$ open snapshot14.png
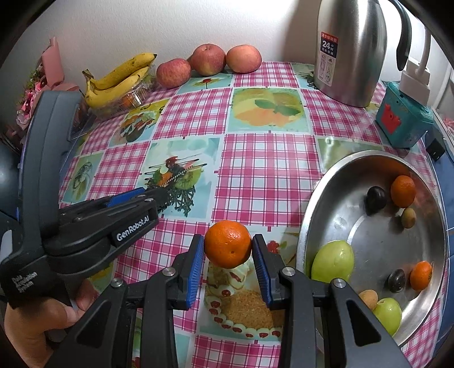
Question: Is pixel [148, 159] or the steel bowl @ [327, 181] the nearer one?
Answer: the steel bowl @ [327, 181]

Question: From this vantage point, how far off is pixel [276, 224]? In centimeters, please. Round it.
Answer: 17 cm

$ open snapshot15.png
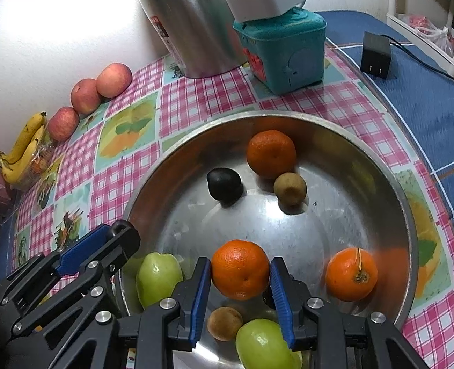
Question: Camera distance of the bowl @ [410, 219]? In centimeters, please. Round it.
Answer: 10 cm

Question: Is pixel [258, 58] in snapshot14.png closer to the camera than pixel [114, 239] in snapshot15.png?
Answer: no

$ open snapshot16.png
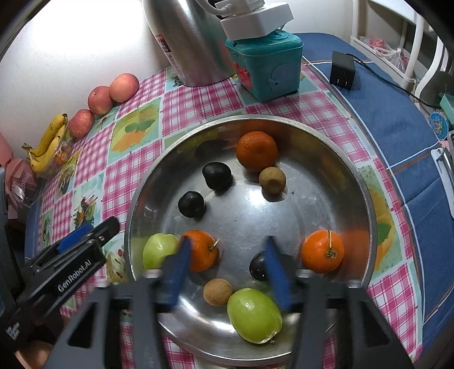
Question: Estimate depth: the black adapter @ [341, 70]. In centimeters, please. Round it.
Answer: 18 cm

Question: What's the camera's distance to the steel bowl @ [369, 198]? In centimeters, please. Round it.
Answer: 11 cm

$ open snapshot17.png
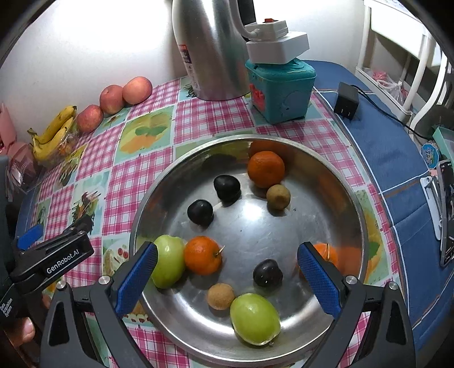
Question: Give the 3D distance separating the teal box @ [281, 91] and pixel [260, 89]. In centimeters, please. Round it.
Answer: 3 cm

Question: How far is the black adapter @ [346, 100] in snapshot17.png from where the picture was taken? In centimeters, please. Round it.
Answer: 20 cm

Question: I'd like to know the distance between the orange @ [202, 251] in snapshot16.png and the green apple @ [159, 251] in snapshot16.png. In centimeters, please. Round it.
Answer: 4 cm

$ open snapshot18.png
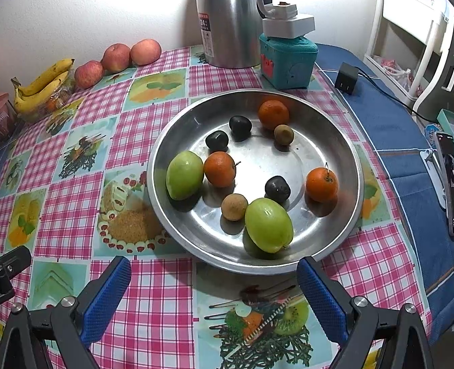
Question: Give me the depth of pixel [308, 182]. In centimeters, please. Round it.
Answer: 20 cm

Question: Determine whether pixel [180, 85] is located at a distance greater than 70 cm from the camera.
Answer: no

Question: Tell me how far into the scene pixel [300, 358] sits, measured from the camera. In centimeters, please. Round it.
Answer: 12 cm

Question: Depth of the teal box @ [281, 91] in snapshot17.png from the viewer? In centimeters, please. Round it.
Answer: 18 cm

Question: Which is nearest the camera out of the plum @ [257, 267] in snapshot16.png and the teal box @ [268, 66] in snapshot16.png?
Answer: the plum

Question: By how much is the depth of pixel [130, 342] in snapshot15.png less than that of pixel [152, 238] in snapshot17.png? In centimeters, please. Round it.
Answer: 12 cm

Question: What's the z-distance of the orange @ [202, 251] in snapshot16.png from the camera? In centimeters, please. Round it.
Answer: 14 cm

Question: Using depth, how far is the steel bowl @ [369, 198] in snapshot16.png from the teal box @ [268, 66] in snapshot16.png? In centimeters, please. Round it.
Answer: 17 cm

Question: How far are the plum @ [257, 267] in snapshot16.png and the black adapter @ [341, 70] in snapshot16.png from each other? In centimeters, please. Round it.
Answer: 28 cm

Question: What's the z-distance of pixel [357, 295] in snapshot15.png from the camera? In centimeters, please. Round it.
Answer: 10 cm

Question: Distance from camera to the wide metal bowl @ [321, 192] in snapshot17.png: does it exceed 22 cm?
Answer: no

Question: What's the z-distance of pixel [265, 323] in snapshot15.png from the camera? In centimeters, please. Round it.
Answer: 11 cm

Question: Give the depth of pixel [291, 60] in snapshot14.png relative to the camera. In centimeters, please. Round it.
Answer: 30 cm

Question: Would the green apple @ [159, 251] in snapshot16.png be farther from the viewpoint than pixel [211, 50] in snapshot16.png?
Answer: no

